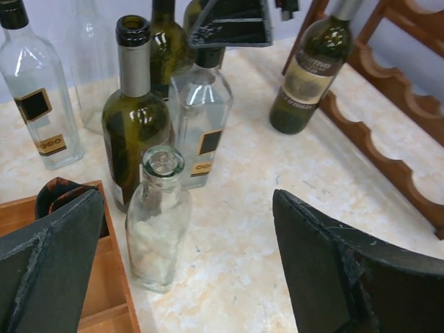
**Question:** Could you tell me how far to the left or right the green wine bottle at x=311, y=77 is from the fingers? Measure in inches.
**Answer:** 7.5 inches right

**Question:** Quick one: depth of the green wine bottle at x=311, y=77? Measure in inches.
**Answer:** roughly 19.2 inches

